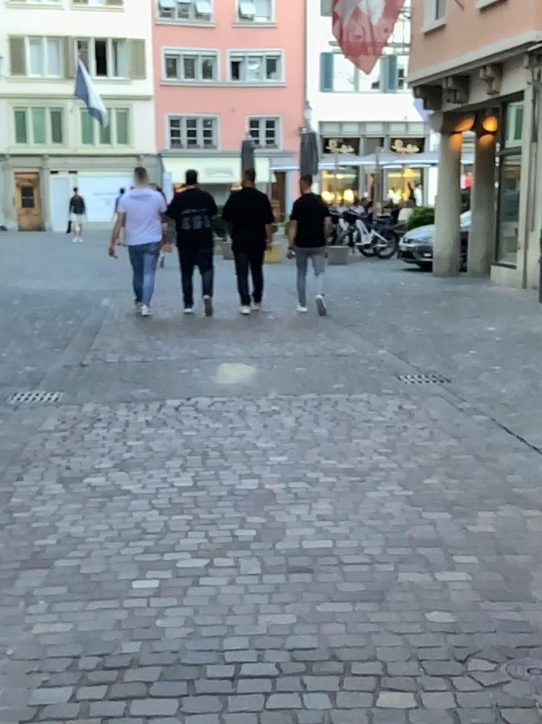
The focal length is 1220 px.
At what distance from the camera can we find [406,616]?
387 cm

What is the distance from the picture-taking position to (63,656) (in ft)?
11.6

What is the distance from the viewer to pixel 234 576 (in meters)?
4.30

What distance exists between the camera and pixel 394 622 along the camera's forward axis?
3812 mm
